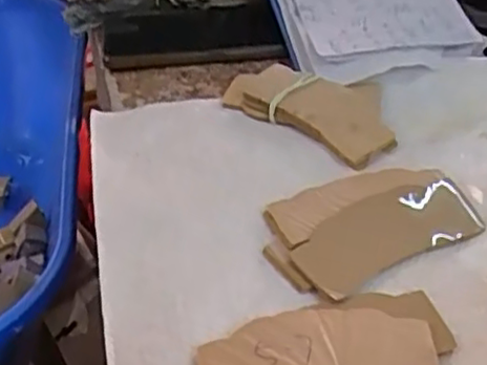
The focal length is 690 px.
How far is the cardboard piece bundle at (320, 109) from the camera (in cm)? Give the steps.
Edges: (240, 74), (392, 147)
Real span ≈ 11.8 cm
Span in pixels = √((392 − 240)² + (147 − 74)²) = 169 px
Depth = focal length × real span / span in pixels = 690 × 11.8 / 169 = 48.2 cm
